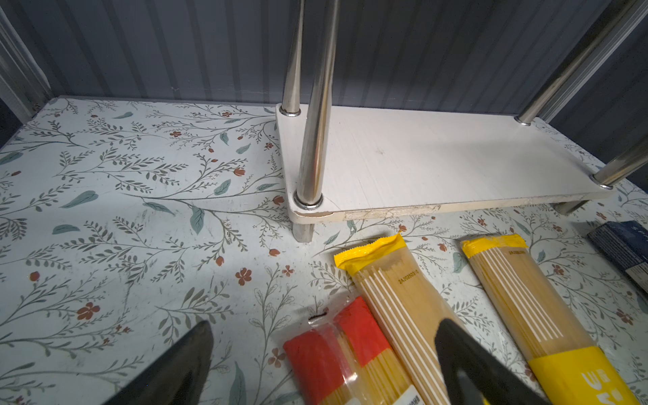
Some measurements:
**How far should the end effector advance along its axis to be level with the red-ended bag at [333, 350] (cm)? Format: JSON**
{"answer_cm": 5.0}

